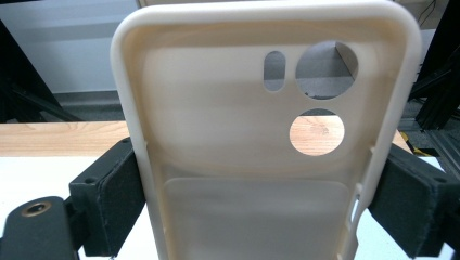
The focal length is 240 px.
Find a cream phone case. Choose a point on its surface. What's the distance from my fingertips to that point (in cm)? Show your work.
Where the fingertips would meet: pixel (248, 143), depth: about 11.2 cm
Cream phone case: pixel (260, 142), depth: about 7.5 cm
Forward = object depth - fingertip depth = 7.5 - 11.2 = -3.7 cm
Right of the fingertips: about 0.1 cm
Down from the fingertips: about -0.3 cm
Straight-line distance = sqrt(forward^2 + right^2 + down^2) = sqrt((-3.7)^2 + 0.1^2 + (-0.3)^2) = 3.7 cm
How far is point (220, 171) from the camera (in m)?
0.080
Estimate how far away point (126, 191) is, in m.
0.071
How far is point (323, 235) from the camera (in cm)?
9.0
